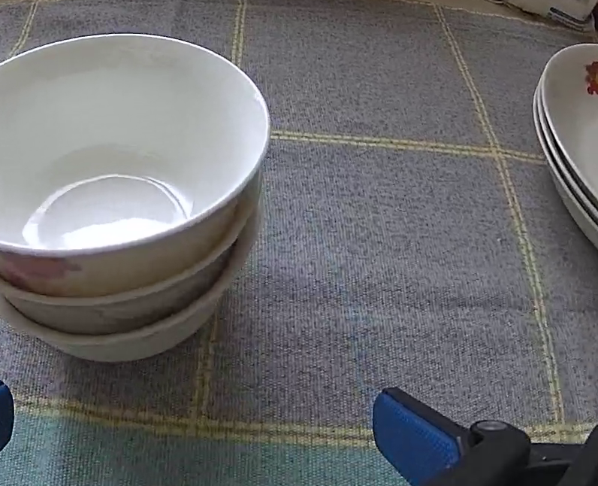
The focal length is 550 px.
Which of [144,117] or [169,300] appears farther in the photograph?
[144,117]

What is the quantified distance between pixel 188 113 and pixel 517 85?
243 mm

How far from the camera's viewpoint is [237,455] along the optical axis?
0.191 metres

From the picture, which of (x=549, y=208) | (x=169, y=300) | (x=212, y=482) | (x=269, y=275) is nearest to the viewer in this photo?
(x=169, y=300)

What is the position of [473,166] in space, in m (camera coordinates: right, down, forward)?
(0.095, -0.041, 0.290)

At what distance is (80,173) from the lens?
0.202 m

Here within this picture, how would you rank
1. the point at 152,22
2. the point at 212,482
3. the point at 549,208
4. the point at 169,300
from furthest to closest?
the point at 152,22, the point at 549,208, the point at 212,482, the point at 169,300

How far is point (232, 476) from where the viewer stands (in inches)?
7.34

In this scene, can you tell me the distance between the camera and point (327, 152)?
0.286 m

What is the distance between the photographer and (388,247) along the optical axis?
25.2 centimetres

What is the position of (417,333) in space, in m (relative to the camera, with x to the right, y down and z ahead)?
(0.050, 0.037, 0.228)

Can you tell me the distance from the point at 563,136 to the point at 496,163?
43mm

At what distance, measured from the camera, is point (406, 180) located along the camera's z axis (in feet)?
0.916

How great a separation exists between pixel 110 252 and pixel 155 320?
3.9 centimetres

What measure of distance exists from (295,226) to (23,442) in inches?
5.88

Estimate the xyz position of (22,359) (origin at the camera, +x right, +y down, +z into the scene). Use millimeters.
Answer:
(-110, 48, 202)

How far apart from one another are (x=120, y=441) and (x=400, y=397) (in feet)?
0.375

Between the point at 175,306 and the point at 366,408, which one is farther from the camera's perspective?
the point at 366,408

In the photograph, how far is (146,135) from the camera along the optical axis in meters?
0.206

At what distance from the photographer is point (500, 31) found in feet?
1.255

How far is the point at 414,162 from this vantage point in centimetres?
28.7

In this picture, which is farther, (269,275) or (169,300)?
(269,275)

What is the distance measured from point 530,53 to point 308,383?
301 millimetres
